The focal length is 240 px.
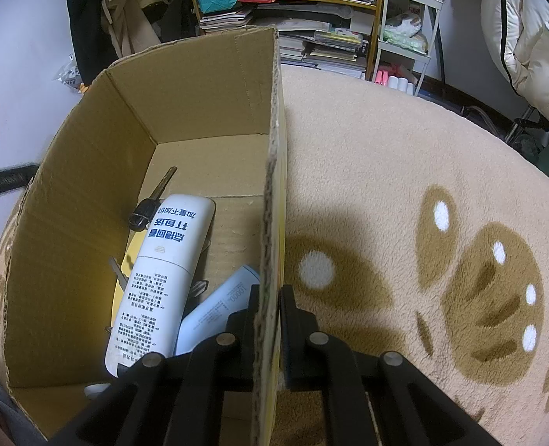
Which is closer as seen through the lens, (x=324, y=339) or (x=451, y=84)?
(x=324, y=339)

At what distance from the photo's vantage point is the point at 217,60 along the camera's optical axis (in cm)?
14.2

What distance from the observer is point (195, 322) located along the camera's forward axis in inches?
4.85

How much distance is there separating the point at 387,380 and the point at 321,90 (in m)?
0.298

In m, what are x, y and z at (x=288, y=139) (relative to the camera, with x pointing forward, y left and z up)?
(0.222, -0.014, 0.081)

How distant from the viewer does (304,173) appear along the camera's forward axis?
0.202 metres

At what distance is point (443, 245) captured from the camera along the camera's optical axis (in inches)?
6.36

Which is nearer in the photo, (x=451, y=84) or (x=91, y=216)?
(x=91, y=216)

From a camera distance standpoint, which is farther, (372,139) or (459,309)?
(372,139)

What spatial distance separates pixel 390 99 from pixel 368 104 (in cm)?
4.1

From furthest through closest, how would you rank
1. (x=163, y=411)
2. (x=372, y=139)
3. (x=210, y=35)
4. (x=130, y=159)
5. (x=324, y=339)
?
(x=372, y=139) → (x=130, y=159) → (x=210, y=35) → (x=324, y=339) → (x=163, y=411)

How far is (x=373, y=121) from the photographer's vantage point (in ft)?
0.753

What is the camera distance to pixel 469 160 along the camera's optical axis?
0.657 feet

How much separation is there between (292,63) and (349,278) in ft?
3.134

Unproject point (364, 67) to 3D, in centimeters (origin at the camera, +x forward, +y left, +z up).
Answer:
(75.5, -35.7, 61.5)

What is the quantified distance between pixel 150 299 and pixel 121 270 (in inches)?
2.89

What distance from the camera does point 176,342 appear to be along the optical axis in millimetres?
117

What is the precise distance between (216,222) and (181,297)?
0.229 feet

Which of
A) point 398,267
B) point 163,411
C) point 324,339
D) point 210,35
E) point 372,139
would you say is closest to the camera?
point 163,411

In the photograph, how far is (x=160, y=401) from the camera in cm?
5.2

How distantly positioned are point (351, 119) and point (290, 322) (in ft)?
0.730

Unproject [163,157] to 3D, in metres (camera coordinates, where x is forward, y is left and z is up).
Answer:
(0.217, 0.112, 0.066)

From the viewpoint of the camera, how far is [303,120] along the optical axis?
0.234 meters
